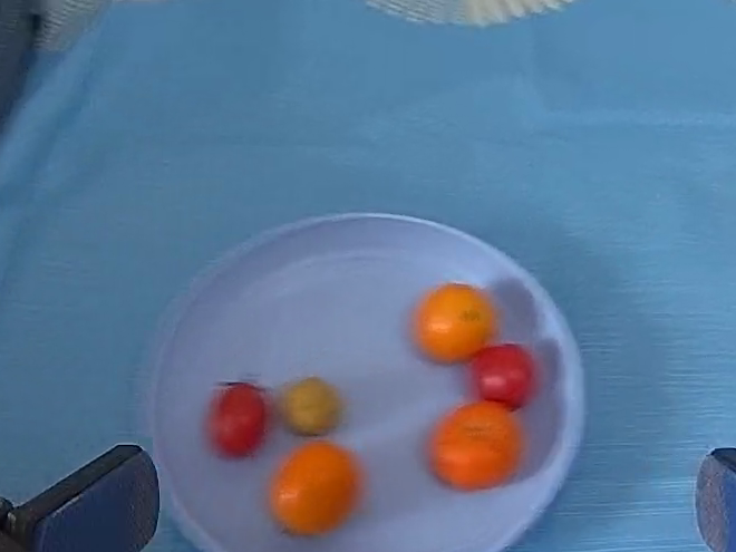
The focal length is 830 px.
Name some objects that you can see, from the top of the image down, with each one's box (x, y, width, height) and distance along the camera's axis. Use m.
1. orange fruit: [414, 283, 82, 79]; 0.375 m
2. red fruit: [469, 343, 69, 66]; 0.363 m
3. small yellow-brown fruit: [278, 377, 64, 60]; 0.357 m
4. red fruit: [206, 382, 63, 75]; 0.351 m
5. orange fruit: [429, 401, 94, 90]; 0.339 m
6. orange fruit: [270, 440, 94, 95]; 0.326 m

